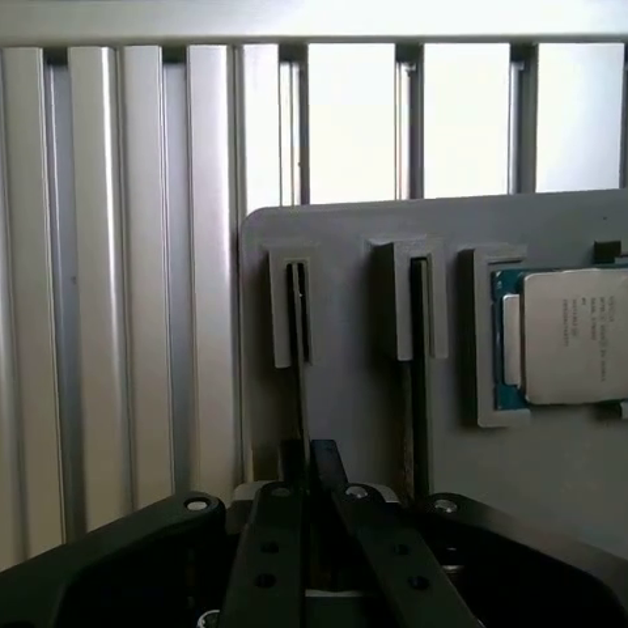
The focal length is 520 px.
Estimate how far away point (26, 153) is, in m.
0.18
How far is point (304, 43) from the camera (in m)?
0.18
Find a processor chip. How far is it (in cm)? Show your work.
Location: (580, 314)
Endpoints: (581, 270), (581, 402)
Apparent size = 402 − 270 = 132 px
Physical size ≈ 4.2 cm
Depth = focal length × physical size / apparent size = 520 × 4.2 / 132 = 16.5 cm
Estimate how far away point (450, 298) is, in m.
0.17
